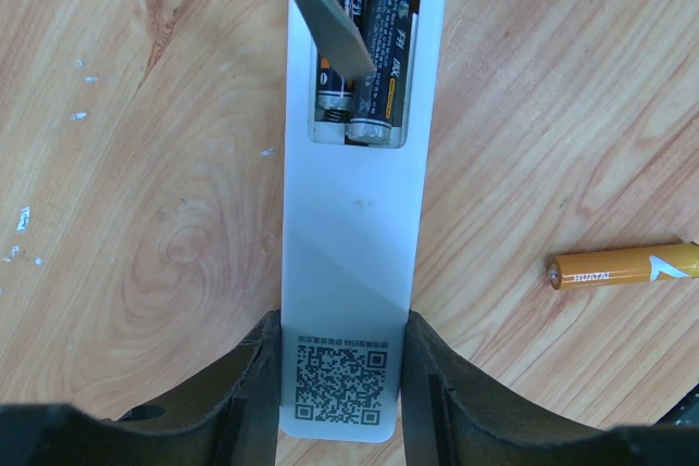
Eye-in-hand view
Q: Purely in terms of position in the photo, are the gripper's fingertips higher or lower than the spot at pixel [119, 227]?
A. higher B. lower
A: B
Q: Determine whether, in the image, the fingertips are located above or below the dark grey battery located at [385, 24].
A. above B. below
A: B
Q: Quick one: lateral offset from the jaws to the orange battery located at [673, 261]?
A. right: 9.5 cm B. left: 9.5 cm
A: A
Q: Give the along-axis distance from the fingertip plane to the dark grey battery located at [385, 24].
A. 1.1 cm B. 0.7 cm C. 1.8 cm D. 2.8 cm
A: D
